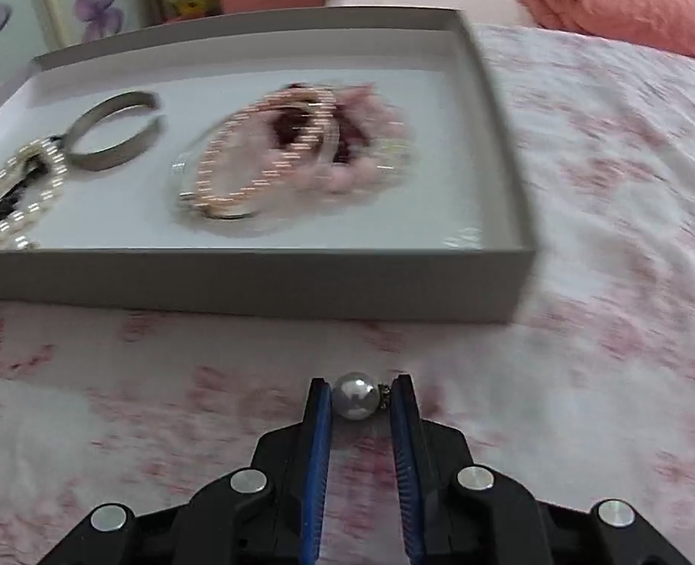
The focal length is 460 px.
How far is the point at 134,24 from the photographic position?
1664 millimetres

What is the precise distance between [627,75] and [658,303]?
0.698 ft

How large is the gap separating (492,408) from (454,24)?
0.761 ft

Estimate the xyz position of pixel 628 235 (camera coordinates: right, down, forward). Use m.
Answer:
(0.115, -0.019, 0.163)

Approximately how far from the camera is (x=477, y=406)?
0.126m

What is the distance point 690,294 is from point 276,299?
0.504ft

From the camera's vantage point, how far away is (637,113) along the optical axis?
0.741 ft

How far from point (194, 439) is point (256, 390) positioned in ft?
0.079

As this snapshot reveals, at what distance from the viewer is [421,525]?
2.79 inches

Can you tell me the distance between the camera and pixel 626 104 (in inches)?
9.16

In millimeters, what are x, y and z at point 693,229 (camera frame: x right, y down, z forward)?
(156, -23, 164)

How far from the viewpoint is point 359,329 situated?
14.5cm

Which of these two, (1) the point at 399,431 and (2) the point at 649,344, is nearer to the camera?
(1) the point at 399,431

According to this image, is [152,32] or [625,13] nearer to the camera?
[152,32]

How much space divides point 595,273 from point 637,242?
0.030m

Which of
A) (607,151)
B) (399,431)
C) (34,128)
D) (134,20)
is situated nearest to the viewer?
(399,431)

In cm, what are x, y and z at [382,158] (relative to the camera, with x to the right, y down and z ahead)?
(1.4, -5.1, 18.4)

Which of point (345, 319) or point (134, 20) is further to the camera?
point (134, 20)

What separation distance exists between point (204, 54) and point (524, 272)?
0.256 meters

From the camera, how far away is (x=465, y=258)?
11.8 centimetres

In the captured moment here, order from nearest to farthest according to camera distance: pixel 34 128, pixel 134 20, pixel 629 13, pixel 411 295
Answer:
pixel 411 295, pixel 34 128, pixel 629 13, pixel 134 20

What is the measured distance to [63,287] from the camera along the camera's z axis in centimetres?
14.4

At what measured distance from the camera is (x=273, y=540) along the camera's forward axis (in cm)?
6.8
